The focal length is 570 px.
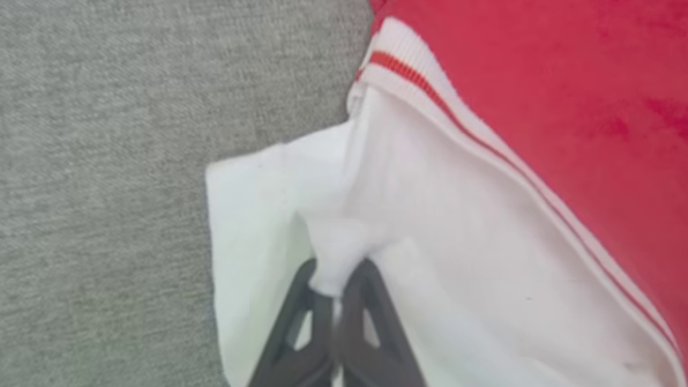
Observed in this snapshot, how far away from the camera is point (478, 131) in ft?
0.46

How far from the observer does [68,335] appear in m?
0.12

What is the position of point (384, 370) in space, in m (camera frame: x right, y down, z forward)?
(0.006, 0.024, 0.076)

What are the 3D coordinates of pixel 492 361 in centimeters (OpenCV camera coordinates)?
(3.3, 3.8, 12.3)

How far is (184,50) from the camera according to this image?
0.14 m

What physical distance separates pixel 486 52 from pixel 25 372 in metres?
0.14

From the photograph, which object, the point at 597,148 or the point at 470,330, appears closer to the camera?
the point at 470,330

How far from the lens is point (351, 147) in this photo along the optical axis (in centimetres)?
13.5

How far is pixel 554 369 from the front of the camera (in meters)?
0.13

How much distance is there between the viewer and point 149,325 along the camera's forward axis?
0.425 ft

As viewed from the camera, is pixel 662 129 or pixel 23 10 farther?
pixel 662 129

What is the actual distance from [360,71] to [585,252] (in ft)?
0.23

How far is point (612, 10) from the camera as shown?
16.5 cm

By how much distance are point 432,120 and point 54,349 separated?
102 mm

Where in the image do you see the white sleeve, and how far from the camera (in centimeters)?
(476, 321), 12.7 centimeters

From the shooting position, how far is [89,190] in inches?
5.13

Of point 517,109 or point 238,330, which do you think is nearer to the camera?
point 238,330
